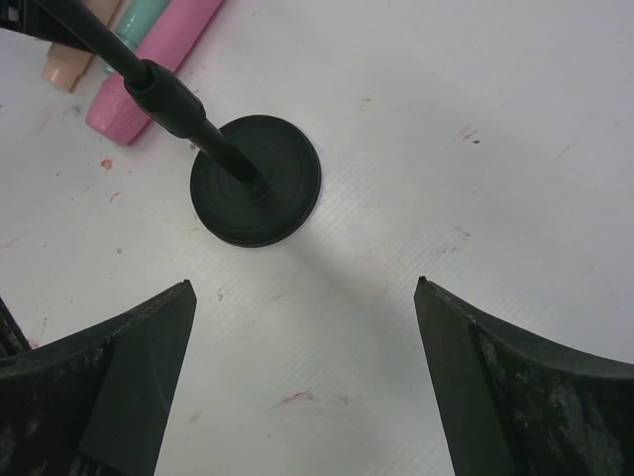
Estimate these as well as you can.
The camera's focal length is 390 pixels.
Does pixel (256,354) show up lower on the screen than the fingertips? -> Yes.
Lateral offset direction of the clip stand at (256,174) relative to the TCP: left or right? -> Left.
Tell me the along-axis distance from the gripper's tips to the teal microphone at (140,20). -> ~29.8 cm.
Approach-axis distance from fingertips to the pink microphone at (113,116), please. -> ~20.8 cm.
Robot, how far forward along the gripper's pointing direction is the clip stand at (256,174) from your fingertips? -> ~15.7 cm.
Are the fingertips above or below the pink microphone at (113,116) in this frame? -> Below.
